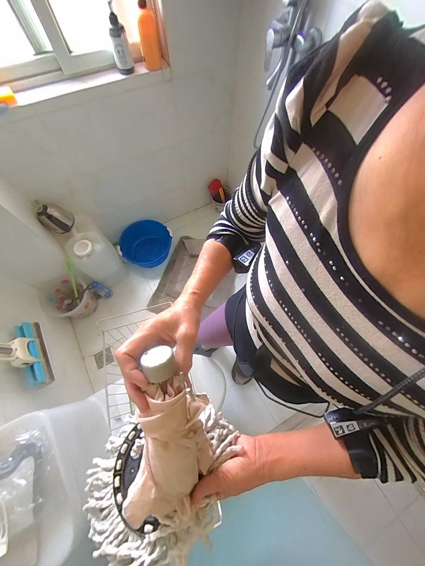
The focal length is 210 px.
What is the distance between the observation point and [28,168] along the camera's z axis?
39.52 inches

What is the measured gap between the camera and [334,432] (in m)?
0.311

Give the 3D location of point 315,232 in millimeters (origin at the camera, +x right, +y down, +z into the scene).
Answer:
(102, -50, 212)

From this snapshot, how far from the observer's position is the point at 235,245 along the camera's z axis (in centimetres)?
40.7

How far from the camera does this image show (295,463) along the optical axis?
0.331m

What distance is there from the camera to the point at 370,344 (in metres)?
0.206

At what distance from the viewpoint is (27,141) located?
3.038 feet

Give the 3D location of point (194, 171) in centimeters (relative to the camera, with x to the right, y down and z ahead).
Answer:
(-13.0, -78.8, 151.6)

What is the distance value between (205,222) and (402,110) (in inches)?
62.86

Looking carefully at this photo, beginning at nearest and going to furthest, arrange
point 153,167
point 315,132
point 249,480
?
1. point 315,132
2. point 249,480
3. point 153,167

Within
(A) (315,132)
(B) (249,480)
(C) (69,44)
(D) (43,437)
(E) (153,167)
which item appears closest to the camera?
(A) (315,132)

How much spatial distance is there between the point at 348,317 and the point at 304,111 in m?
0.192

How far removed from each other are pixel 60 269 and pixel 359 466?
4.833 feet

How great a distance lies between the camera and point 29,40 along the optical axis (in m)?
0.816

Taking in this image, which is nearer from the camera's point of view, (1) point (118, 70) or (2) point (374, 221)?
(2) point (374, 221)

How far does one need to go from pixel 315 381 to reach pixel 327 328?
0.088 meters

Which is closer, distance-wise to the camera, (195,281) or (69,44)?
(195,281)

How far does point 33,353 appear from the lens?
2.785ft

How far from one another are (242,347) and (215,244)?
23.4 centimetres

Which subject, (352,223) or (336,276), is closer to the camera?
(352,223)

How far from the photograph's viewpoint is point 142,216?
1558 millimetres

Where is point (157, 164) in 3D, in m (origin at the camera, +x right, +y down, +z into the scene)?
(-0.347, -0.741, 1.338)

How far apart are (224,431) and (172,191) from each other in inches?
60.17
